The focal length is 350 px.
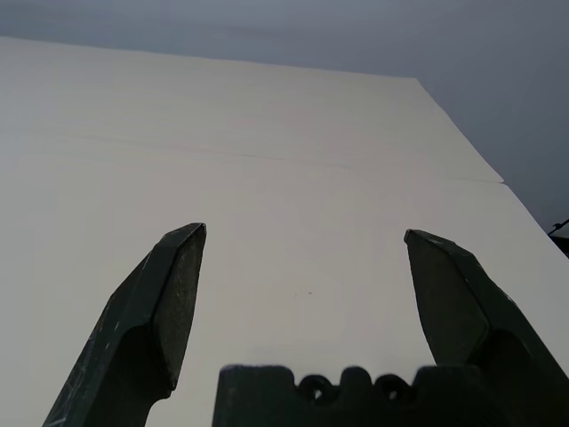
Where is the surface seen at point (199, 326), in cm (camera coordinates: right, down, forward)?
(-5.4, 7.6, 23.5)

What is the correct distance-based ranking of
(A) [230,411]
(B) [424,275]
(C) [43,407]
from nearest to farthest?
(A) [230,411]
(B) [424,275]
(C) [43,407]

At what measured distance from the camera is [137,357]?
0.073 meters

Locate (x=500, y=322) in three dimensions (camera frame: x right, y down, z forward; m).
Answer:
(0.049, 0.024, 0.077)

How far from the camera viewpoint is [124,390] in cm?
6.8

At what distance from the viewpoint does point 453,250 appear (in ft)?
0.324

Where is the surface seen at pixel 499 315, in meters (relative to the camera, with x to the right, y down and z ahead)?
(0.050, 0.023, 0.078)

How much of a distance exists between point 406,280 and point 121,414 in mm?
252

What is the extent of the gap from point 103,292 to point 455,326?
239 millimetres

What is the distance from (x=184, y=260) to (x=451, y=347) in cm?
7.4

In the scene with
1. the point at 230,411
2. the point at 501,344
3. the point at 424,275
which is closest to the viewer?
the point at 230,411

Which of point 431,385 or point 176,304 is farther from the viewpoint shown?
point 176,304

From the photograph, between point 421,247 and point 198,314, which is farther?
point 198,314

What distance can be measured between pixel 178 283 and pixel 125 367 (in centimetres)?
2.5

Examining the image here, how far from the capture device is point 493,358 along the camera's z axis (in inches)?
3.09

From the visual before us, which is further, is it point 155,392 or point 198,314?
point 198,314

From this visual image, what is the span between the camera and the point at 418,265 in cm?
11.3

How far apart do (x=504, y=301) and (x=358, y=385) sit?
0.150 ft

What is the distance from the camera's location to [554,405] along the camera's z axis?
65 mm

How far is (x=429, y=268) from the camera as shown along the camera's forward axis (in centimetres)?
10.5

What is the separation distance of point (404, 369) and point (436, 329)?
140 millimetres

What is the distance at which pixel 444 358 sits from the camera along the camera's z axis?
0.093 meters

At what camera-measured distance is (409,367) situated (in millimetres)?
219
